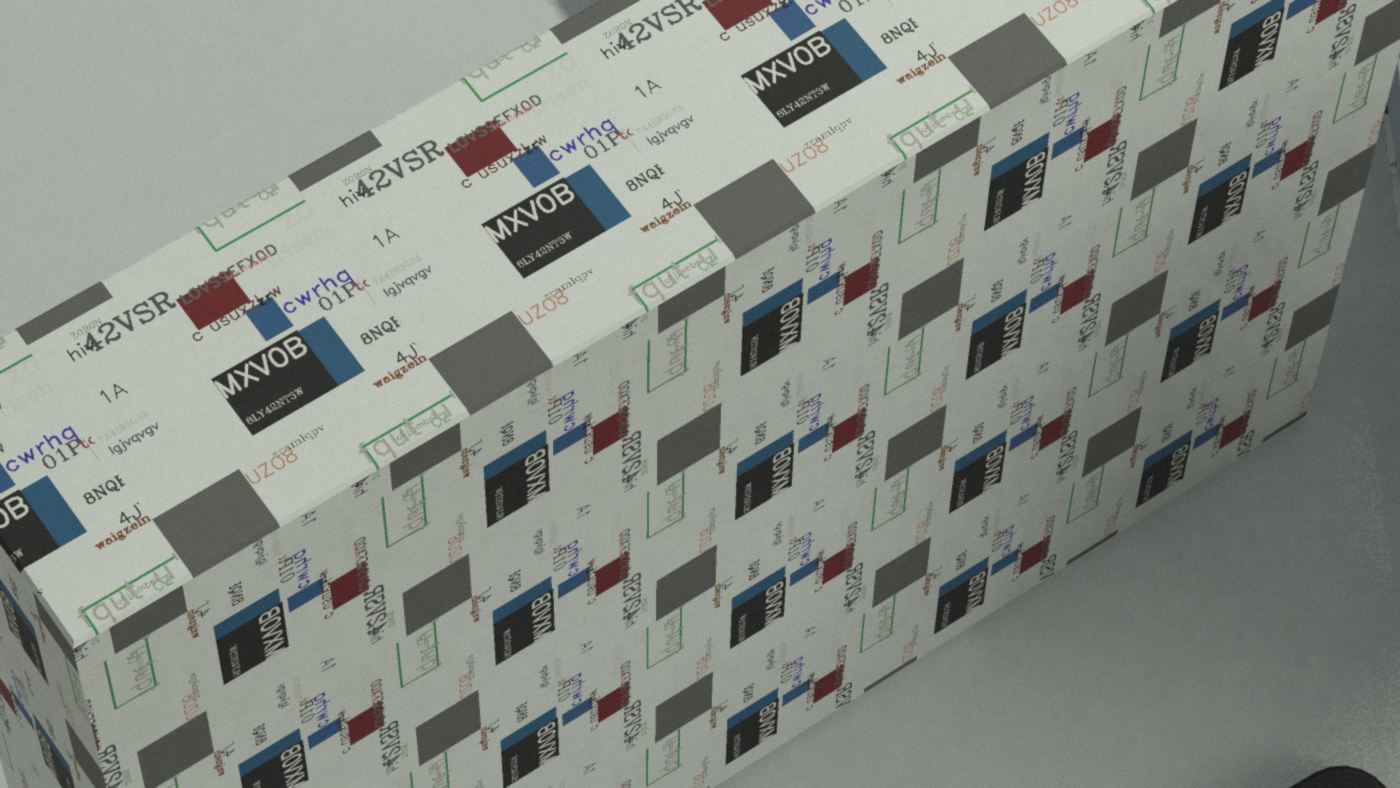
By what amount is the spot at pixel x=672, y=743 deeper than the spot at pixel x=692, y=387? Answer in a sentence.
Answer: Behind the spot at pixel x=692, y=387, at a greater camera distance, sits the spot at pixel x=672, y=743, by 4.8 inches.
How far off is the spot at pixel x=619, y=610 from the spot at pixel x=1380, y=151? Answer in a sentence.
Answer: The spot at pixel x=1380, y=151 and the spot at pixel x=619, y=610 are 10.4 inches apart.
Given the spot at pixel x=291, y=358 and the spot at pixel x=1380, y=151, return the one closer to the camera. Answer in a sentence.
Answer: In this photo, of the spot at pixel x=291, y=358 and the spot at pixel x=1380, y=151, the one closer to the camera is the spot at pixel x=291, y=358.
I wonder if the spot at pixel x=138, y=584 is further away from the camera than the spot at pixel x=619, y=610.
Answer: no
What distance is the spot at pixel x=510, y=284 from the camera at? Answer in a sentence.
Answer: The camera sees the spot at pixel x=510, y=284 at a depth of 29.9 inches.
Find the real distance, not the image one, between the spot at pixel x=672, y=743 and the spot at pixel x=291, y=358. Answer in a sentence.
Answer: In the real scene, the spot at pixel x=672, y=743 and the spot at pixel x=291, y=358 are separated by 7.4 inches, point to point.
How far are the spot at pixel x=510, y=284 and the spot at pixel x=138, y=584 from each other? Answer in a sentence.
Answer: The direct distance between the spot at pixel x=510, y=284 and the spot at pixel x=138, y=584 works out to 3.2 inches.
